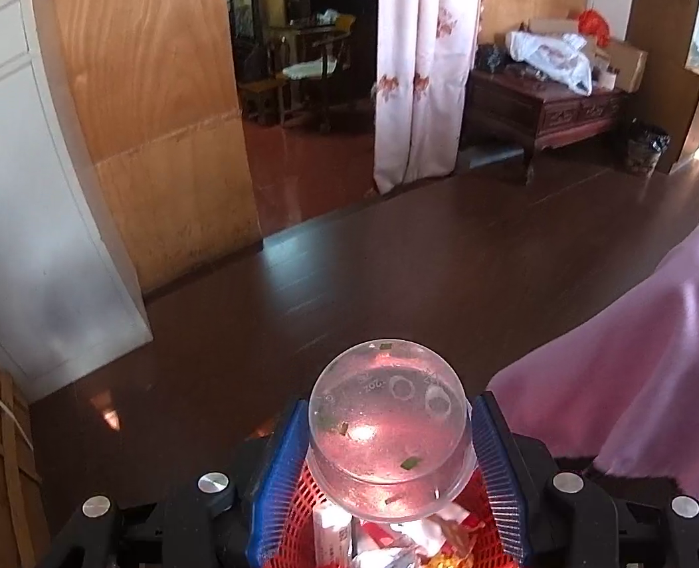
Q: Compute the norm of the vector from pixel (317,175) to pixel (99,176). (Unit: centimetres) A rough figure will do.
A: 120cm.
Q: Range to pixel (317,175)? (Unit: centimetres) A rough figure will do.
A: 210cm.
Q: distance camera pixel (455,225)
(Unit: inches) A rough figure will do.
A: 60in.
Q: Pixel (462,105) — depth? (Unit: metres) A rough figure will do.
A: 1.72m.
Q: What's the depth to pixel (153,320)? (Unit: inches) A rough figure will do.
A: 48in.
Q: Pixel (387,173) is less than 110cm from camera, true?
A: Nope.
